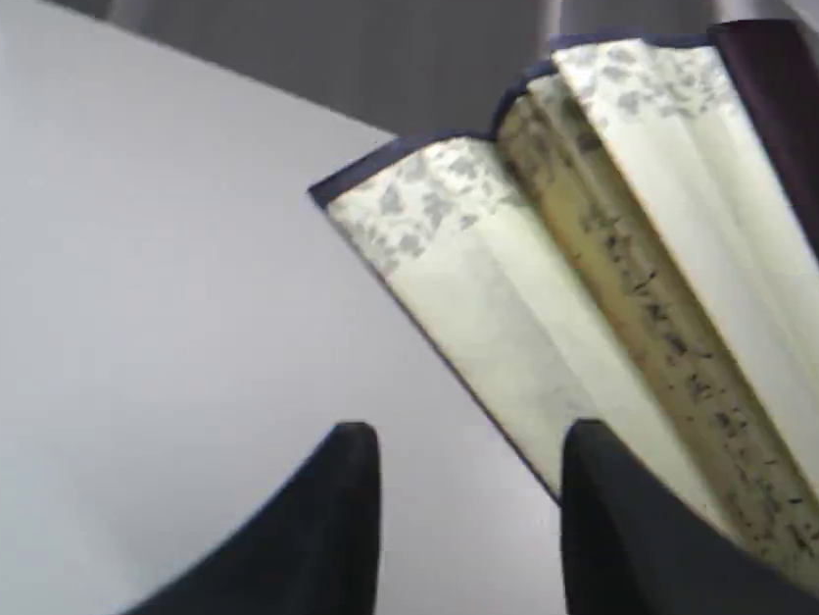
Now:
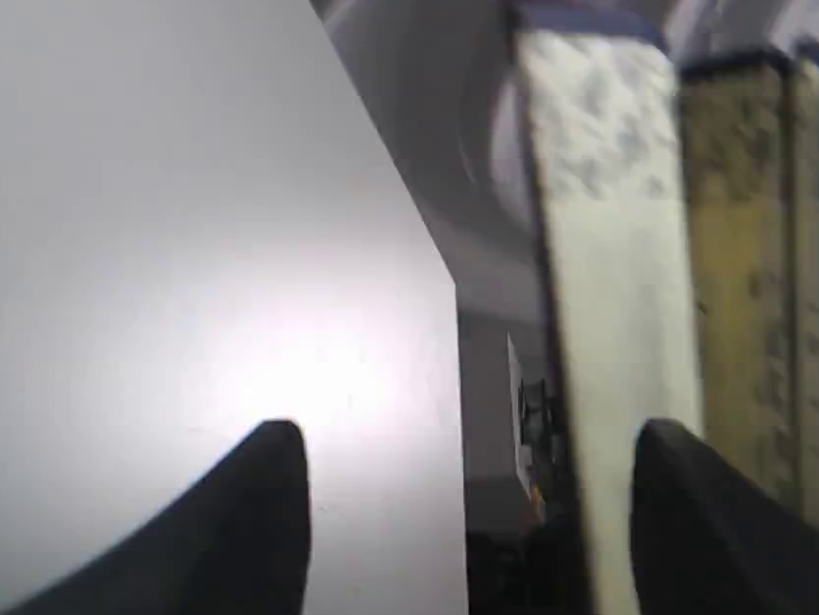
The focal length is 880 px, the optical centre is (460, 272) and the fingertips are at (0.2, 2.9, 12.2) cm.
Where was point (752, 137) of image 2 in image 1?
[534, 140]
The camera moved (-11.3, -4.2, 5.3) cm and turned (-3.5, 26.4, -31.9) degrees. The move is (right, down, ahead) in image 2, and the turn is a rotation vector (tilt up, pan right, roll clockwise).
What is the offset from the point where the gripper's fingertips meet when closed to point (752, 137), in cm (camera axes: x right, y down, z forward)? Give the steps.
Match in image 1: (534, 140)
Lens distortion: small
Corrected for the turn = (534, 140) rotated by (3.5, -26.4, 31.9) degrees = (214, 25)
Shift in x = 214 - 752 = -538 px
Pixels from centre = 214 - 460 = -246 px
Depth = (focal length · move right - pixels from centre · move ahead) / shift = (880 · (-11.3) - (-246) · 5.3) / (-538) = (-9944 - (-1303.8)) / (-538) = -8640.2 / (-538) = 16.1 cm
Right of the camera = (x - centre x) · depth / focal length = (752 - 460) · 16.1 / 880 = 5.3 cm
Down from the camera = (y - centre y) · depth / focal length = (137 - 272) · 16.1 / 880 = -2.5 cm
From the fingertips = (right, down, depth) - fingertips = (5.3, -2.5, 16.1) - (0.2, 2.9, 12.2) = (5.1, -5.4, 3.9) cm
Between the fingers? no
